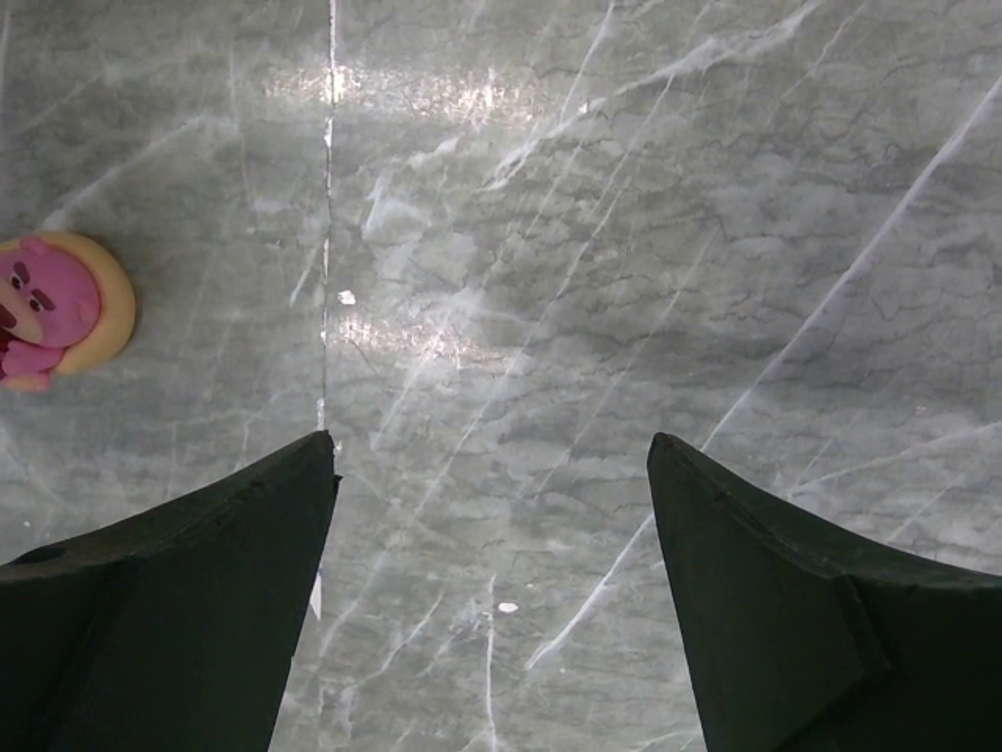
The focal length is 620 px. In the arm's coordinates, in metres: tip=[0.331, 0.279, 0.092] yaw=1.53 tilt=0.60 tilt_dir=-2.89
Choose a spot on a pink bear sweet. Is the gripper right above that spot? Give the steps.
Pink bear sweet: pixel (50, 296)
Where the gripper would land: (541, 361)
Gap right in the picture ≈ -0.167 m
Gap up in the picture ≈ 0.024 m
Picture right, in the arm's axes = (cos(yaw), sin(yaw)) = (cos(1.53), sin(1.53)) = (0.041, 0.999)
Picture up, in the arm's axes = (-sin(yaw), cos(yaw)) = (-0.999, 0.041)
Move = gap right * picture right + gap up * picture up = -0.167 * (0.041, 0.999) + 0.024 * (-0.999, 0.041) = (-0.031, -0.166) m
Target = tip + move = (0.331, 0.279) + (-0.031, -0.166) = (0.300, 0.113) m
Distance to move = sqrt((-0.031)^2 + (-0.166)^2) = 0.169 m
Lined up (within 0.02 m)? 0.169 >= 0.02, so no
